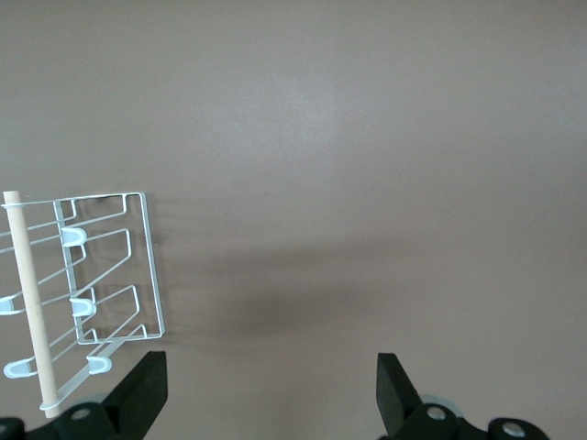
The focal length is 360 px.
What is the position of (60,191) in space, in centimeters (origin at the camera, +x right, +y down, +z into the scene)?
(-34.9, -4.9, 52.3)

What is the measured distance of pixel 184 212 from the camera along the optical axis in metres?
0.53

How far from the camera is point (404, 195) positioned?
52.6 cm

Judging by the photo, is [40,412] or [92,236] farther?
[40,412]

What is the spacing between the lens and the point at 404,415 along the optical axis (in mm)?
113

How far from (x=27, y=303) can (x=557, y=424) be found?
0.79 meters

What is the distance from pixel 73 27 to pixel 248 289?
44.4cm

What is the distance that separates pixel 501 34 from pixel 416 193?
24.8 centimetres

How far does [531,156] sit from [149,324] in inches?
24.88

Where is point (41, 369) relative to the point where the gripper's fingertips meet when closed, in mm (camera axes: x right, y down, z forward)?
(-266, 96, 218)

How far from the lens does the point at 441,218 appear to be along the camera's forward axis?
532 millimetres

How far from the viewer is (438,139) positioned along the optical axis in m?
0.51

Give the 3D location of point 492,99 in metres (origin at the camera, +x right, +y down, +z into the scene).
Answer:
(0.282, -0.179, 0.506)

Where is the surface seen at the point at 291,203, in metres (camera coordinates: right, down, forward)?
(-0.008, -0.031, 0.527)

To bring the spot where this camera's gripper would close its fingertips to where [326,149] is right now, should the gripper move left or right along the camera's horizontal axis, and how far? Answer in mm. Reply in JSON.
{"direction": "right", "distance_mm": 55}

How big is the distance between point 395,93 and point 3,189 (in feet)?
1.94

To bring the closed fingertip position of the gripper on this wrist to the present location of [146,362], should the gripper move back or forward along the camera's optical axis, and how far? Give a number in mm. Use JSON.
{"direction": "back", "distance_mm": 28}

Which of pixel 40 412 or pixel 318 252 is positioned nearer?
pixel 318 252

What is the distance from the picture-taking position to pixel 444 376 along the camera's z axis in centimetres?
57.0

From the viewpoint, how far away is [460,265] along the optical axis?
1.781ft

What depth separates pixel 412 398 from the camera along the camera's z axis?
0.12 metres

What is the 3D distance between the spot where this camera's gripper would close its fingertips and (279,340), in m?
0.41

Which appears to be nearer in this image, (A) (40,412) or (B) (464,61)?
(B) (464,61)

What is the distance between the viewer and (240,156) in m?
0.52

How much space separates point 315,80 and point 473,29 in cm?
23.2
